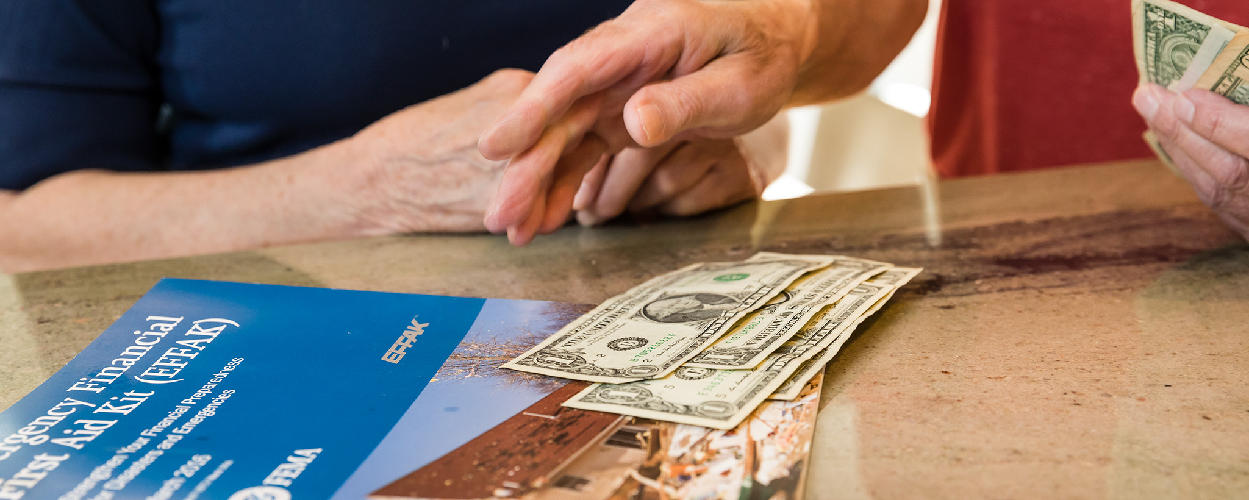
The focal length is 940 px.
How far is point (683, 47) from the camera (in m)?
0.494
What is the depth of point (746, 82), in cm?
50.8
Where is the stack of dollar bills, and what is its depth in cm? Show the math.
Location: (717, 335)
Edges: (504, 365), (916, 271)
Apparent size = sqrt((916 - 504)^2 + (365 - 271)^2) = 423 px
True size: about 18.5 cm
Distance from the camera = focal length * true size / apparent size = 940 * 18.5 / 423 = 41.1 cm
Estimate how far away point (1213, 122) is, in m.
0.465
